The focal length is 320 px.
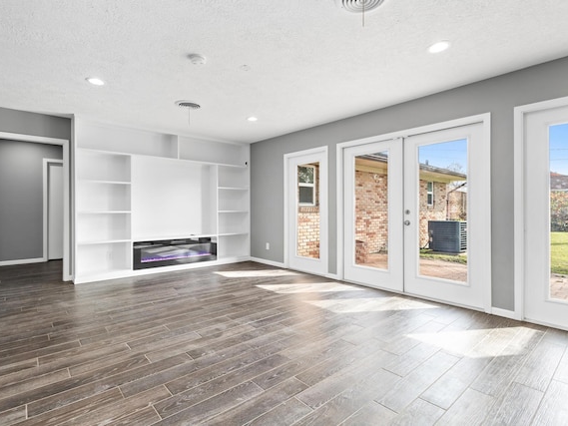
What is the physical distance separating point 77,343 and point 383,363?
8.06 feet

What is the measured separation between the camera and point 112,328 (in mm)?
2918

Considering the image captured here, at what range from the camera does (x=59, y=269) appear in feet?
18.6

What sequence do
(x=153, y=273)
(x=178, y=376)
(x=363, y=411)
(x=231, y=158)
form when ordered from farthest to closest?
1. (x=231, y=158)
2. (x=153, y=273)
3. (x=178, y=376)
4. (x=363, y=411)

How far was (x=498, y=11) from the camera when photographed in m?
2.26

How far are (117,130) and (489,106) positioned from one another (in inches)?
208

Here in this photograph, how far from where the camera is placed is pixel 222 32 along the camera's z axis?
7.99ft

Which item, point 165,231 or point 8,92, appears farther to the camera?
point 165,231

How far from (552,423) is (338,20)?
9.11ft

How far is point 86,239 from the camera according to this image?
195 inches

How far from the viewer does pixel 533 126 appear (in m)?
3.13

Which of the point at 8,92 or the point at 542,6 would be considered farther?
the point at 8,92

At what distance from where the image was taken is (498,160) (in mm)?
3315

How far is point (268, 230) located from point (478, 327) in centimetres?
395

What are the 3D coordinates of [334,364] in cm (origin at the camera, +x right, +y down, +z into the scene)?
(36, 109, 230)

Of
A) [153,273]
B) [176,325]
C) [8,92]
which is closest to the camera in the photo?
[176,325]

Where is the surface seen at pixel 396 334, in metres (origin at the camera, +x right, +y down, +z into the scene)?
(0.99, 1.08, 2.84)

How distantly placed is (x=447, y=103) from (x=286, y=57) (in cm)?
203

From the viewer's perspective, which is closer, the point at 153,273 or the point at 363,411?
the point at 363,411

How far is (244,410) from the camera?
1.77m

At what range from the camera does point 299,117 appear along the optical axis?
15.7 ft

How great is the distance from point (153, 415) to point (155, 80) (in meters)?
3.05

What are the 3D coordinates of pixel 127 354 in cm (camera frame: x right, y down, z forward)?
(-121, 109, 241)
